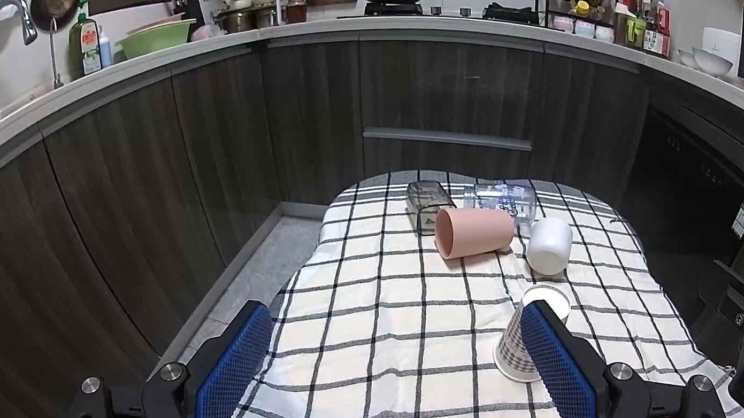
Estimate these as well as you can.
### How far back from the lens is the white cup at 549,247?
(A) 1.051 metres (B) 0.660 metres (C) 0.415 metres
C

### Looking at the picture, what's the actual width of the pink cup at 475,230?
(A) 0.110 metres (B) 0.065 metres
B

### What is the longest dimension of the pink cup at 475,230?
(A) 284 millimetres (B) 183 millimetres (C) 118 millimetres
C

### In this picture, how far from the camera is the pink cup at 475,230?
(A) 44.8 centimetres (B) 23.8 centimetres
A

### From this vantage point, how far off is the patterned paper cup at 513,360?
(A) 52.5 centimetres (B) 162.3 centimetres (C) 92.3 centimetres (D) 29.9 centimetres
D

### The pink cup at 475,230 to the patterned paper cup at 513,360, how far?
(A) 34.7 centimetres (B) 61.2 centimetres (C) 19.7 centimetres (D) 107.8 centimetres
C

